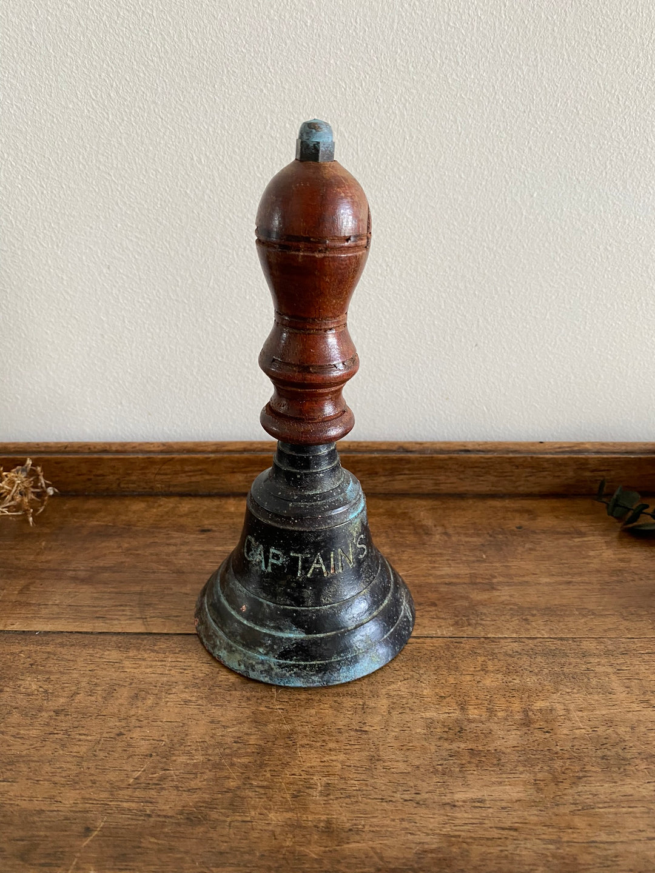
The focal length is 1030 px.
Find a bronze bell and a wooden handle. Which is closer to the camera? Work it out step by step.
Bronze bell: pixel (305, 494), depth ≈ 37.3 cm
Wooden handle: pixel (311, 290), depth ≈ 33.5 cm
Compare the depths: 33.5 < 37.3
Answer: wooden handle
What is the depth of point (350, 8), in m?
0.41
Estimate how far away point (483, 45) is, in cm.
42.2
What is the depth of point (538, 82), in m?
0.43
